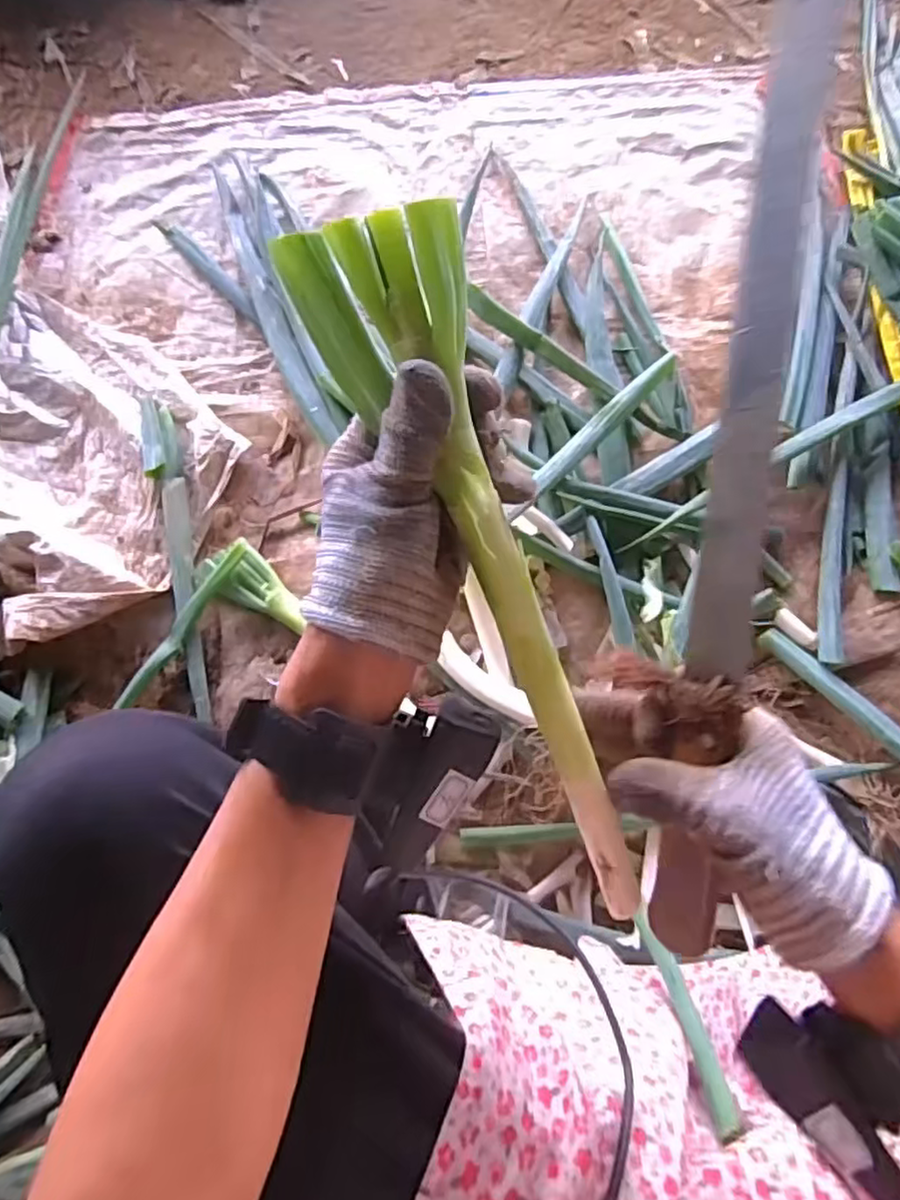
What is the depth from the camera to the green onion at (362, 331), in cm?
29.0
